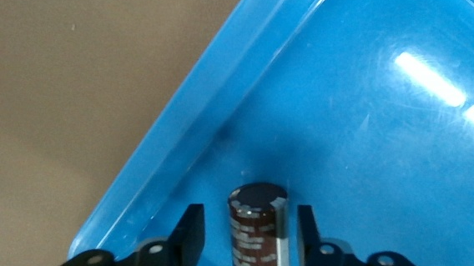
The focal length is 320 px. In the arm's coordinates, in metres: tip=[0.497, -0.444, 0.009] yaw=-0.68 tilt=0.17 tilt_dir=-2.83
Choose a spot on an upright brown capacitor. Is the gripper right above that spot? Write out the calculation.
Upright brown capacitor: at (258, 237)
Spot straight below the gripper: (249, 233)
Error right in the image: about 0.007 m
Error up in the image: about 0.008 m
Image right, in the arm's axes = (cos(yaw), sin(yaw)) = (cos(-0.68), sin(-0.68)) = (0.778, -0.629)
Image up, in the arm's axes = (-sin(yaw), cos(yaw)) = (0.629, 0.778)
Move = error right * image right + error up * image up = 0.007 * (0.778, -0.629) + 0.008 * (0.629, 0.778) = (0.010, 0.002) m
Target = tip + move = (0.497, -0.444) + (0.010, 0.002) = (0.507, -0.442) m
Distance to move = sqrt(0.010^2 + 0.002^2) = 0.010 m
Lined up (within 0.02 m)? 0.010 < 0.02, so yes
